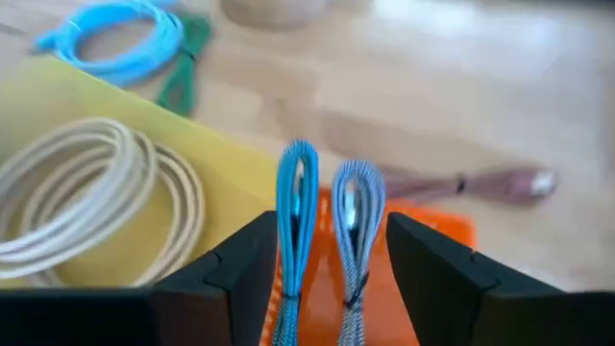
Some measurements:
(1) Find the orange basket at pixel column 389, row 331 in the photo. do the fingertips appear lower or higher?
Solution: higher
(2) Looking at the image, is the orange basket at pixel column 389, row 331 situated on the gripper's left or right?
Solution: right
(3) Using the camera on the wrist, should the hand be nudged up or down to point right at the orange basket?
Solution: down
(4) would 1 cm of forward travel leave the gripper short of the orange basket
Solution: yes
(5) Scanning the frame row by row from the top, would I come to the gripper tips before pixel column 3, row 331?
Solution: yes
